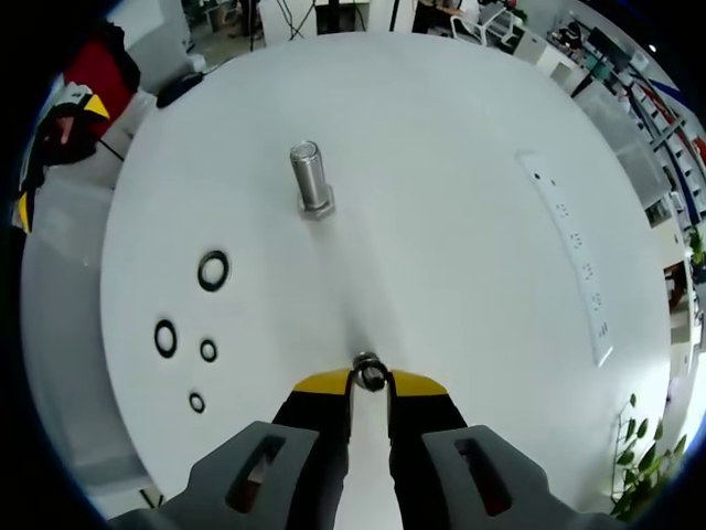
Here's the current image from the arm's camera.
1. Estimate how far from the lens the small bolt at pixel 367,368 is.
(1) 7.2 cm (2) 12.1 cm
(2)
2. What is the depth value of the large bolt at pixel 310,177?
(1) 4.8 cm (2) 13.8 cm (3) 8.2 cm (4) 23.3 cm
(2)
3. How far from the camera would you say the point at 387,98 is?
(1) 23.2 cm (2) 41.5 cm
(1)
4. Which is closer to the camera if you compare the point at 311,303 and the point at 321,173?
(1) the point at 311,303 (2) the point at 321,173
(2)
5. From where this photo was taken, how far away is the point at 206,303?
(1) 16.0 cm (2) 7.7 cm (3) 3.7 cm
(1)
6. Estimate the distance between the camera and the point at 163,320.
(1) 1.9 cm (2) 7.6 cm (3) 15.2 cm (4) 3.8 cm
(3)
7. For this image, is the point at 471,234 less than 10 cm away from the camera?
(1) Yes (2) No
(2)
